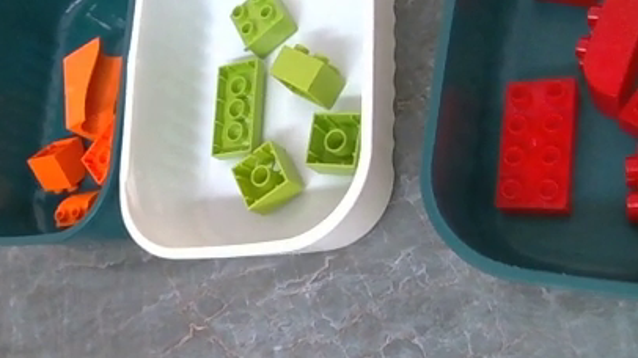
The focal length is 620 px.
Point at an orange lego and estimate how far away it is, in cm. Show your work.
Pixel: (57, 165)
Edge pixels: (37, 179), (82, 157)
Span in the image = √((82 - 37)² + (179 - 157)²) = 50 px
Real span ≈ 4.0 cm
Distance = focal length · real span / span in the image = 620 · 4.0 / 50 = 49.6 cm
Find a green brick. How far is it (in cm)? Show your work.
Pixel: (266, 175)
Edge pixels: (251, 152), (281, 204)
Span in the image = √((281 - 251)² + (204 - 152)²) = 60 px
Real span ≈ 3.7 cm
Distance = focal length · real span / span in the image = 620 · 3.7 / 60 = 38.2 cm
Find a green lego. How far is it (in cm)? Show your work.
Pixel: (263, 21)
Edge pixels: (242, 39), (284, 3)
Span in the image = √((284 - 242)² + (39 - 3)²) = 55 px
Real span ≈ 3.4 cm
Distance = focal length · real span / span in the image = 620 · 3.4 / 55 = 38.3 cm
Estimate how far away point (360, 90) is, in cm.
36.9
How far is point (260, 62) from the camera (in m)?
0.399
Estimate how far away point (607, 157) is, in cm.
29.1
